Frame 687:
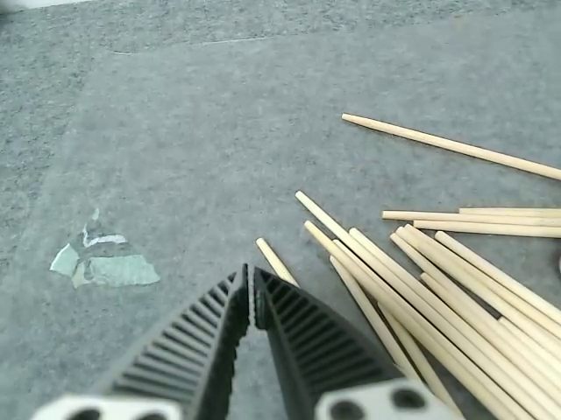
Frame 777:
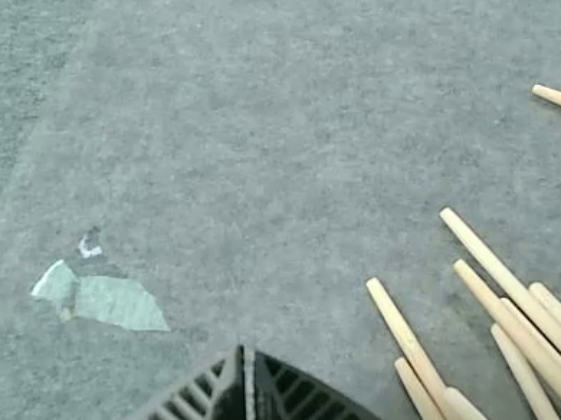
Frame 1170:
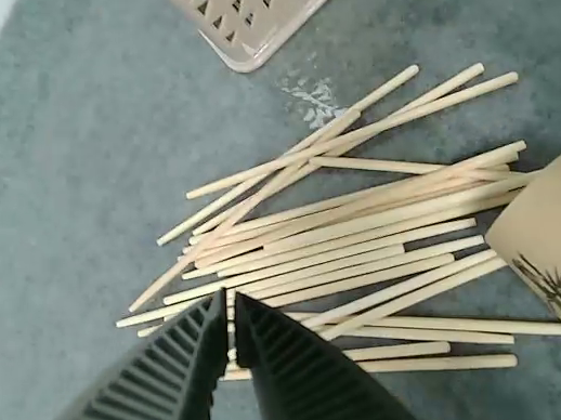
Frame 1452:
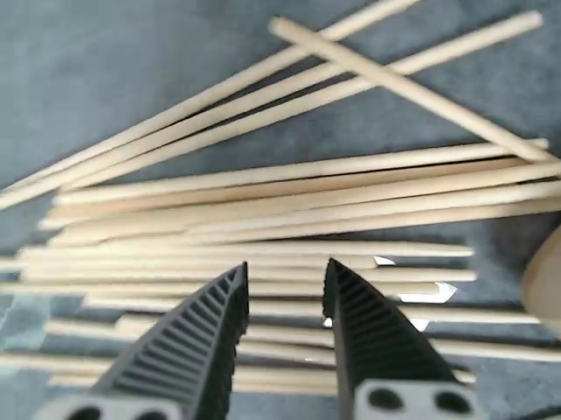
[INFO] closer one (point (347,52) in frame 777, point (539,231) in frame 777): point (539,231) in frame 777
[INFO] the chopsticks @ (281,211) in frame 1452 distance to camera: 16.6 centimeters
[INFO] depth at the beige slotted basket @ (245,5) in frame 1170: 28.5 centimeters
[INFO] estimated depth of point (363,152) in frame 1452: 15.9 centimeters
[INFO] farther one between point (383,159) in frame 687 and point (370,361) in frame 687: point (383,159) in frame 687
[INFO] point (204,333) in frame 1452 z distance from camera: 9.6 centimeters
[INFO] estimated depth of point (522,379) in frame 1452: 17.2 centimeters
